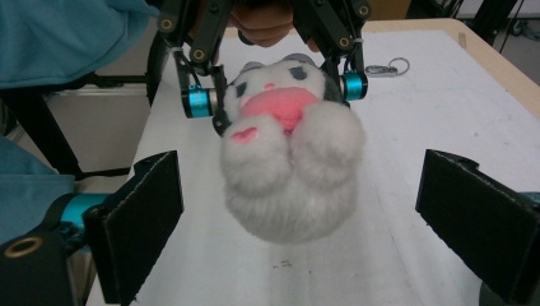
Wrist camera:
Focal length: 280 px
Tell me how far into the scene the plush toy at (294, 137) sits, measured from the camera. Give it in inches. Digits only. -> 3.5
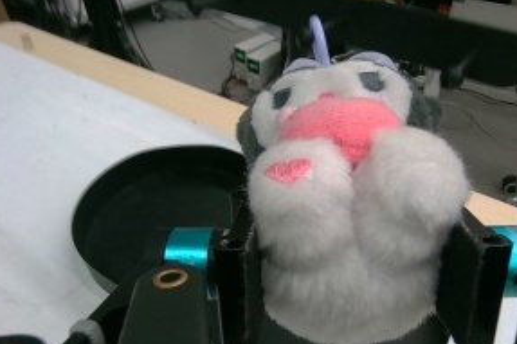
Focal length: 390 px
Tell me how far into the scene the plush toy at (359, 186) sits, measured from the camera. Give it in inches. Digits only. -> 3.0
